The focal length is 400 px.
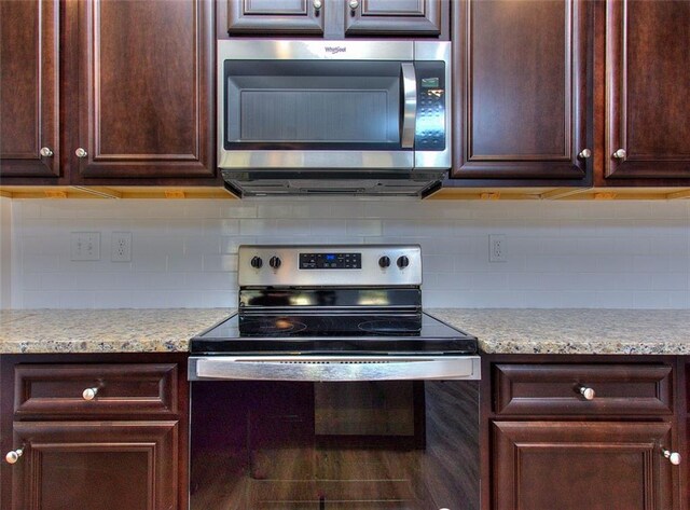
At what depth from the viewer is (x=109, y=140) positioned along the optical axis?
1293 millimetres

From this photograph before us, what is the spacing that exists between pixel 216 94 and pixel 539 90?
3.47ft

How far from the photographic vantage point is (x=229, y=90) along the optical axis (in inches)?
48.4

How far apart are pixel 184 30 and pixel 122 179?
0.53 m

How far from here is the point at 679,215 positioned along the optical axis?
168cm

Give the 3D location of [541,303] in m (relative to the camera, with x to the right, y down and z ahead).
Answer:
(0.83, 0.20, 1.67)

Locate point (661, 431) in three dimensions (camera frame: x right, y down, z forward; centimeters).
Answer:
(83, 46, 104)

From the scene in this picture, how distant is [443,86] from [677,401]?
1.10 meters

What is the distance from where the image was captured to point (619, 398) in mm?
1048

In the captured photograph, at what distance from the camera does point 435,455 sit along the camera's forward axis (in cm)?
106

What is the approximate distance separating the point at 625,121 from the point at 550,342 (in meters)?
0.81

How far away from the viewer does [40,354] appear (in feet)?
3.43

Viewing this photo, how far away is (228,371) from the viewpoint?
40.8 inches

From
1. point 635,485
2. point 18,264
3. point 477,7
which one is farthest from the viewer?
point 18,264

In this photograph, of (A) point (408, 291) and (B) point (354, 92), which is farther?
(A) point (408, 291)

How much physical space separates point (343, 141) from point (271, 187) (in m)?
0.39

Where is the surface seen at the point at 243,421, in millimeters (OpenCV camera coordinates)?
(-271, 441, 1054)

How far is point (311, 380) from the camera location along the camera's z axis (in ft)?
3.37

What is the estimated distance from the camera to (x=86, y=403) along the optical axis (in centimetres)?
105

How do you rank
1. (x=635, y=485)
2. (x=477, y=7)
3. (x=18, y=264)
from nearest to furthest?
1. (x=635, y=485)
2. (x=477, y=7)
3. (x=18, y=264)

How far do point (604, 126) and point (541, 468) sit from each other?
1075mm

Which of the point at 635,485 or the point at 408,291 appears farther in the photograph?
the point at 408,291
